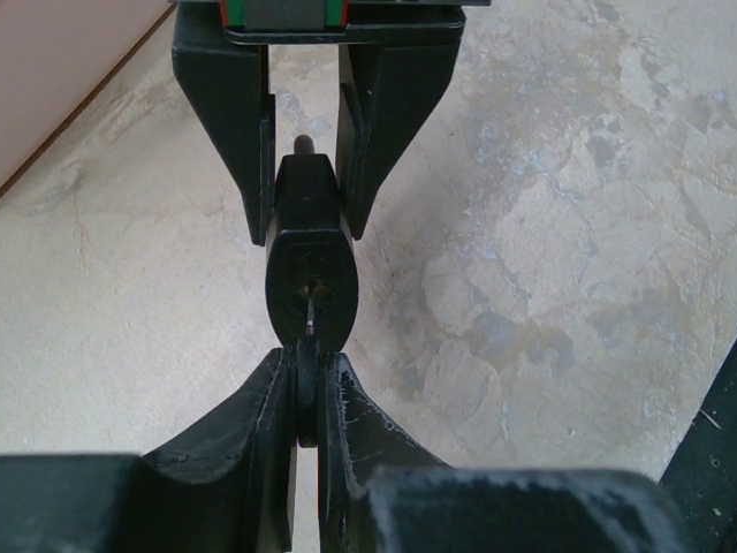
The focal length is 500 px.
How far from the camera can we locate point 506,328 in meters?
0.24

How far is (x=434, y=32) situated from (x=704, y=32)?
0.28m

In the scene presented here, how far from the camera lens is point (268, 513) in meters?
0.07

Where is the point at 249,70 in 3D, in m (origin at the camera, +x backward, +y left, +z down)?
(-0.125, 0.031, -0.053)

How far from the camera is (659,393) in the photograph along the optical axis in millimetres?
222

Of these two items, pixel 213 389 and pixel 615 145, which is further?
pixel 615 145

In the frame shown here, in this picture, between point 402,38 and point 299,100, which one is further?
point 299,100

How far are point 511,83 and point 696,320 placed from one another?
0.17 meters

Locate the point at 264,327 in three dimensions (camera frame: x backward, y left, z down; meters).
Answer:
(-0.251, 0.054, 0.026)

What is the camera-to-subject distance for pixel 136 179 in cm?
30.4

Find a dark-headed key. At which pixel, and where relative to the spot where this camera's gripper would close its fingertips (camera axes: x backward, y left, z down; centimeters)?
(306, 398), offset (1.8, -0.1, 0.6)

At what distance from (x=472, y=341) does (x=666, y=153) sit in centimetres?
15.2

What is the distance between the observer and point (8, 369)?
9.97 inches

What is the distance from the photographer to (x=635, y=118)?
11.35 inches

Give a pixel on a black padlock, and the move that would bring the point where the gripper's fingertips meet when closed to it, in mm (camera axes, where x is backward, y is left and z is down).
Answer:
(309, 248), offset (3, 0, -34)

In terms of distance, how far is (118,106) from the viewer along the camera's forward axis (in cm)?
33.5

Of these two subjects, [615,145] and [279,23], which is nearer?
[279,23]

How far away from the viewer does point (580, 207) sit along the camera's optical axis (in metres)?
0.27

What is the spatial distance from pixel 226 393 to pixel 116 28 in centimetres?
26.8
